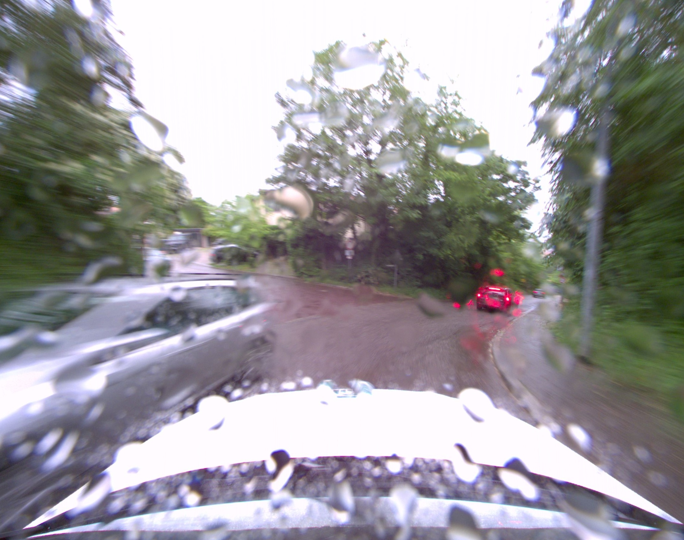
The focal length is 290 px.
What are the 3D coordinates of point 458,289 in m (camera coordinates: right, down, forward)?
(10.47, 1.77, 26.12)

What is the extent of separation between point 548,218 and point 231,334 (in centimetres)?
1000

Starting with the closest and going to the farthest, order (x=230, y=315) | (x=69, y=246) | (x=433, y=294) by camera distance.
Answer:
1. (x=230, y=315)
2. (x=69, y=246)
3. (x=433, y=294)

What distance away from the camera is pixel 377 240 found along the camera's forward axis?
729 inches

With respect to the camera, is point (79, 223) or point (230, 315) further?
point (79, 223)

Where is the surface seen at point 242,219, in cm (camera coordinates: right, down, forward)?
(-740, -367, 2191)

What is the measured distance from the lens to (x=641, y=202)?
535 cm

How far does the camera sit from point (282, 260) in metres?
25.4

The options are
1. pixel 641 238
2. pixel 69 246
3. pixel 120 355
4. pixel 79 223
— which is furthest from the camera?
pixel 79 223

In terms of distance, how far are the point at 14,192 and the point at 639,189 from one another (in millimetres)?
13531

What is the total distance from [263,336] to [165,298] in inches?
65.0

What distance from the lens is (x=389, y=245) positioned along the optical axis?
19.7 m

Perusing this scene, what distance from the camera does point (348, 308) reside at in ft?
39.1

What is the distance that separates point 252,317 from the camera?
3.97 m

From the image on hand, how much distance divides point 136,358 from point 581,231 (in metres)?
9.91

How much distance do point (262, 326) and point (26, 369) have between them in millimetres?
2527

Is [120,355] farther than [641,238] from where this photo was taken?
No

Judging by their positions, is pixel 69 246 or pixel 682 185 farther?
pixel 69 246

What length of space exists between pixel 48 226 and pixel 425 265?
725 inches

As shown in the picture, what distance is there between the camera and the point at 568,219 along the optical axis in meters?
9.06

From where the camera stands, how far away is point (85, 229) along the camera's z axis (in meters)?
10.0

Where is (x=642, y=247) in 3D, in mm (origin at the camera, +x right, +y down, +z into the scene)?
(4818, -348, 4677)

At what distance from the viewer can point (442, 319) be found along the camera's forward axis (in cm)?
1101
